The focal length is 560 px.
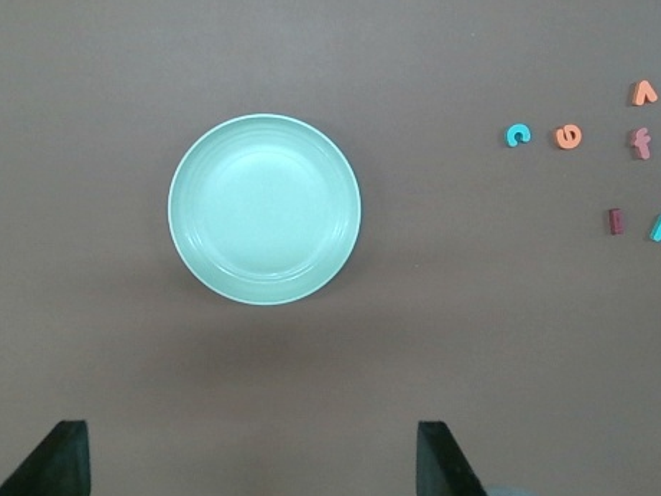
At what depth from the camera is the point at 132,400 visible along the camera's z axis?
0.62m

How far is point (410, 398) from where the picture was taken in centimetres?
64.8

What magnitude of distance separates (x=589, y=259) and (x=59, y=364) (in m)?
0.60

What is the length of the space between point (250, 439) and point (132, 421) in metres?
0.14

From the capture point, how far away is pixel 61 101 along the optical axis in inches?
21.55

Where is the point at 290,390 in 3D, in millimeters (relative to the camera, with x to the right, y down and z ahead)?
(-46, 159, 633)

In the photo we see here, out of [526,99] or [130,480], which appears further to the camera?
[130,480]

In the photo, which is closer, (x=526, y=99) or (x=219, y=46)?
(x=219, y=46)

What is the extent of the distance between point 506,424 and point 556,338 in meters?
0.12

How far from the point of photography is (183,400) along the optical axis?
2.048 ft

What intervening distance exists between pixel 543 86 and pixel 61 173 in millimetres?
515

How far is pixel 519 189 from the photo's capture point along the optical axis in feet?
2.00

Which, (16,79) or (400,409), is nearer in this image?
(16,79)

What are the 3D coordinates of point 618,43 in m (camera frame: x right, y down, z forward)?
(0.299, -0.213, 0.590)

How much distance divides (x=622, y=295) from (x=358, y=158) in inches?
13.20

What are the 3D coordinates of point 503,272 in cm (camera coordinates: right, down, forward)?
(18.9, 2.6, 62.8)

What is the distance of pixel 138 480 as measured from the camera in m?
0.64

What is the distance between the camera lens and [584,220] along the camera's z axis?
0.62 meters

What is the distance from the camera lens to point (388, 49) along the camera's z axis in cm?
56.9

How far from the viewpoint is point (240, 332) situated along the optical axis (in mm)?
615

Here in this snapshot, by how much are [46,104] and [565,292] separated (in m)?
0.59
